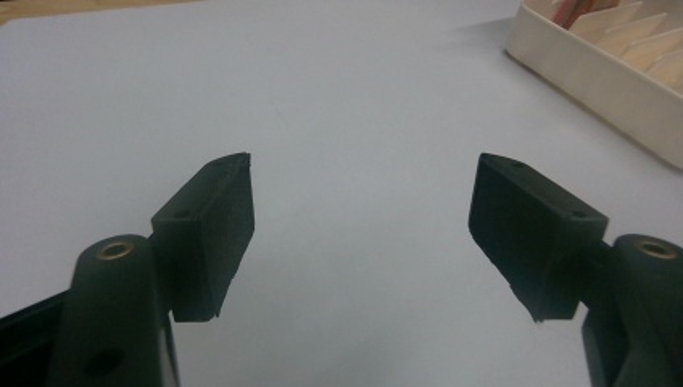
- nearer to lens (the surface at [339, 79] / the surface at [361, 162]): The surface at [361, 162]
- the surface at [353, 21] / the surface at [361, 162] distance: 8.3 in
- nearer item, the surface at [353, 21] vs the surface at [281, 207]: The surface at [281, 207]
- range to the surface at [535, 229]: 3.2 in
- line length the surface at [437, 87] to the surface at [339, 79]: 3.6 in
- the surface at [656, 50] camera range: 12.7 in
- range the surface at [535, 229] to the surface at [281, 207]: 5.8 in
